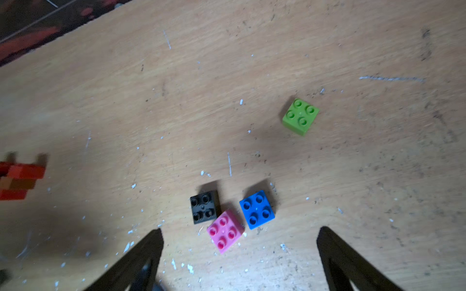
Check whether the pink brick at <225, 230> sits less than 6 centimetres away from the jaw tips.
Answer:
No.
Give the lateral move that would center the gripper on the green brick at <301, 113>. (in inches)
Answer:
3.1 inches right.
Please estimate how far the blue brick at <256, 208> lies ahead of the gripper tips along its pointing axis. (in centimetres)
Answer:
About 7.4 centimetres.
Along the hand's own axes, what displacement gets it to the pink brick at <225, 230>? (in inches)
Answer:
0.5 inches left, 3.2 inches down, 2.6 inches forward.
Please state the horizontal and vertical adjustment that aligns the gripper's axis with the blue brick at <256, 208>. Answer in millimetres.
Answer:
23 millimetres right, 57 millimetres down.
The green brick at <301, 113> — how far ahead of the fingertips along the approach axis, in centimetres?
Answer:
About 13.1 centimetres.
